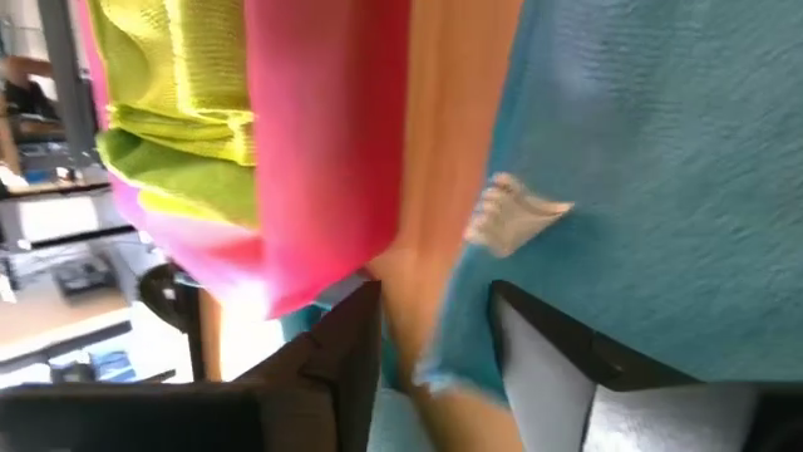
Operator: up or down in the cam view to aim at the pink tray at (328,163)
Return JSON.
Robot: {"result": "up"}
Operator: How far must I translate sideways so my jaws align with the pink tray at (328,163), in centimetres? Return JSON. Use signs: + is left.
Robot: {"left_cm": 3.6}
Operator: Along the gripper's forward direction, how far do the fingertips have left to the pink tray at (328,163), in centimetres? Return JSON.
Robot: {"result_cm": 3.8}
